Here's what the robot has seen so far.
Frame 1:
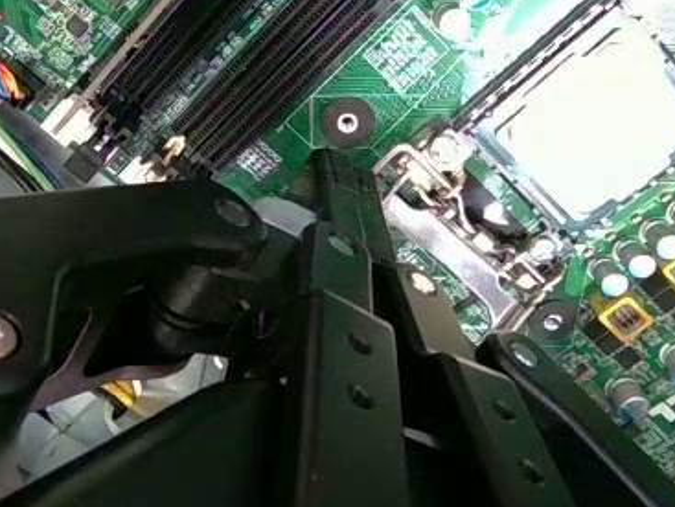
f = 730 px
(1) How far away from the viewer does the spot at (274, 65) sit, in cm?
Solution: Around 15.1 cm
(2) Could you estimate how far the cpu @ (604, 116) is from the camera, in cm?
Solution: Around 15.8 cm
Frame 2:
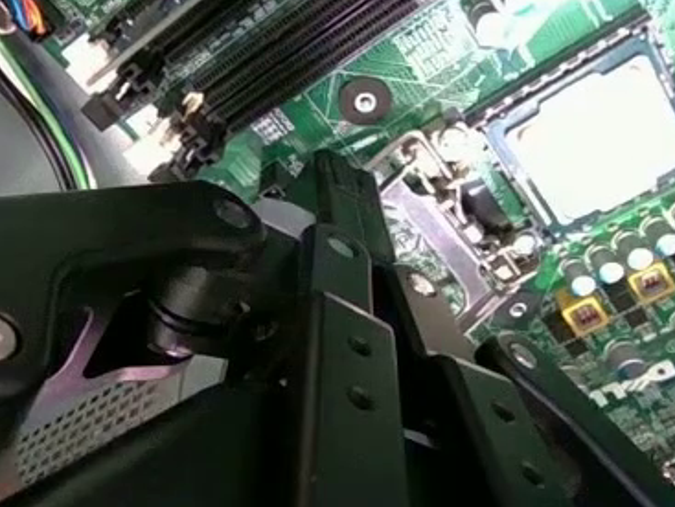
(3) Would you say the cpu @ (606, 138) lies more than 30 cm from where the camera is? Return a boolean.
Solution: False
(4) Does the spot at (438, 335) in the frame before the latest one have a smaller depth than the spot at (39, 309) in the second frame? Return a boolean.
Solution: False
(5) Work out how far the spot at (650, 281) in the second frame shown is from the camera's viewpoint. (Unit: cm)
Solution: Around 18.9 cm
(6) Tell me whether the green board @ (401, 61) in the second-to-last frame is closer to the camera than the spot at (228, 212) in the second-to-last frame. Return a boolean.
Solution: False
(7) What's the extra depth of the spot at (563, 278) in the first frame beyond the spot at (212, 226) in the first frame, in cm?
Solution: Around 7.8 cm
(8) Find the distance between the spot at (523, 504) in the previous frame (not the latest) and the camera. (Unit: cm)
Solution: Around 8.1 cm
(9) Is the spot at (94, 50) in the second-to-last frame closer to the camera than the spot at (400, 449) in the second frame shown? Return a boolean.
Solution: False
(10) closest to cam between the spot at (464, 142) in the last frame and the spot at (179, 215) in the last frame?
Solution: The spot at (179, 215) in the last frame
